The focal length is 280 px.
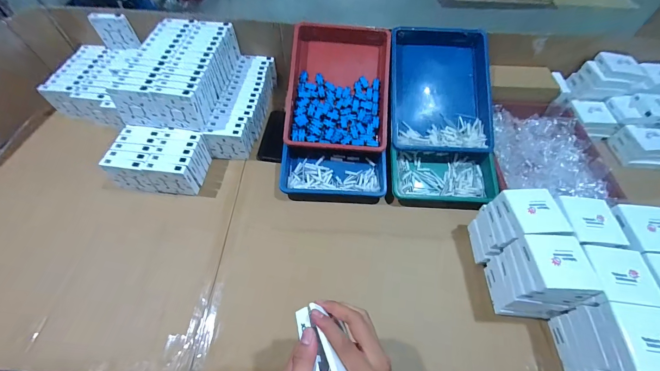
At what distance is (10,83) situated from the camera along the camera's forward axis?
0.706 metres

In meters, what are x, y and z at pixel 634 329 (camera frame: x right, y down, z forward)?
(0.406, 0.193, 0.374)

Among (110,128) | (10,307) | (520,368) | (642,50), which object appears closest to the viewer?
(520,368)

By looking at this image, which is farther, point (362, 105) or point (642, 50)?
point (642, 50)

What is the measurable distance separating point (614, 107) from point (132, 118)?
45.75 inches

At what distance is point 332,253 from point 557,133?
653mm

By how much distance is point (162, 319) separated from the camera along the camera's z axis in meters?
0.502

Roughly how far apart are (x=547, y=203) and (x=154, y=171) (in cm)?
74.3

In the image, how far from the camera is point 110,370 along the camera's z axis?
1.466 feet

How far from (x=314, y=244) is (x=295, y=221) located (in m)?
0.067

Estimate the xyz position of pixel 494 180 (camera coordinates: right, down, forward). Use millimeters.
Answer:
(372, -11, 636)

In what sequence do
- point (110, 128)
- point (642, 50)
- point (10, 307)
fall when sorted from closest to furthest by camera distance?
point (10, 307) → point (110, 128) → point (642, 50)

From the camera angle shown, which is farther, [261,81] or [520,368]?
[261,81]

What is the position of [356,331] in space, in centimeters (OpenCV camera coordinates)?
(3.1, 17.0, 32.5)

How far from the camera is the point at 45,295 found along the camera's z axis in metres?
0.514

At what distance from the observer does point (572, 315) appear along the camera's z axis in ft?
1.492

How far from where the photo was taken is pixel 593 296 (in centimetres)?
41.5

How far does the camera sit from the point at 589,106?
73.0cm

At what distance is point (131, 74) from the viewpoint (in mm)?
596

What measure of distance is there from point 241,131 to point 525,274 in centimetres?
60.7

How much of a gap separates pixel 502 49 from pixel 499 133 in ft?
0.729

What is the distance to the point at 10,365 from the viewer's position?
45.4 cm

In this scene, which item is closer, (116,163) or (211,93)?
(116,163)
